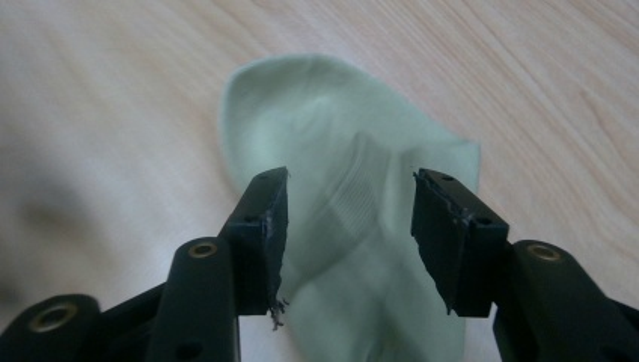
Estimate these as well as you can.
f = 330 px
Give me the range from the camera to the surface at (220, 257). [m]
0.065 metres
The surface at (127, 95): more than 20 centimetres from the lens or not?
No
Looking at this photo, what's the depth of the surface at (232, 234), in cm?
7.0 centimetres
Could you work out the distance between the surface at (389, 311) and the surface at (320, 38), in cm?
12.4 centimetres
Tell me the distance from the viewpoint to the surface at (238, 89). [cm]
12.1 centimetres
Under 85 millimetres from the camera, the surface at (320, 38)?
No
